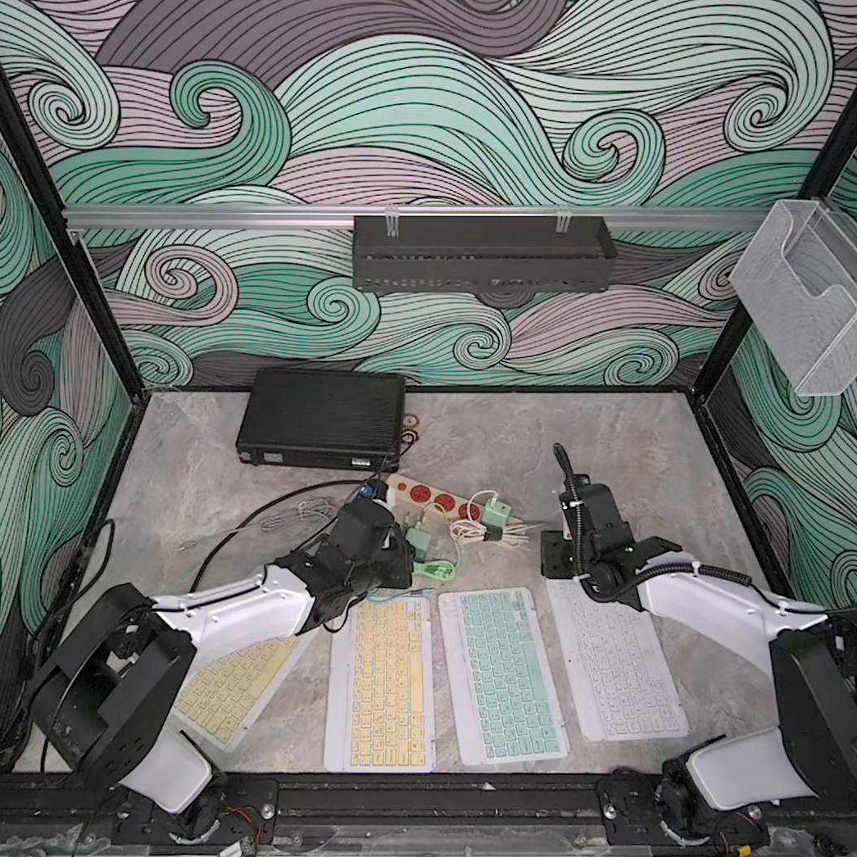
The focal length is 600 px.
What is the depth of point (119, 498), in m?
1.070
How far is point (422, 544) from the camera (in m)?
0.974
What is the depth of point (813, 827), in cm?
74.4
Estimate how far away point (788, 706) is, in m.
0.461
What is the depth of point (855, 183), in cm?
87.2
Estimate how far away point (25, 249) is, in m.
0.917
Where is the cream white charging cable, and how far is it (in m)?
(528, 510), 1.043 m
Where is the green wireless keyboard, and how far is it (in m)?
(508, 705), 0.832 m
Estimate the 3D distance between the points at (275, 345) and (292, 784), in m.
0.790
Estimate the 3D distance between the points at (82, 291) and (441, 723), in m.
0.934
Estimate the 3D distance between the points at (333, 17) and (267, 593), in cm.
73.6
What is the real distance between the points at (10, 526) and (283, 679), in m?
0.463
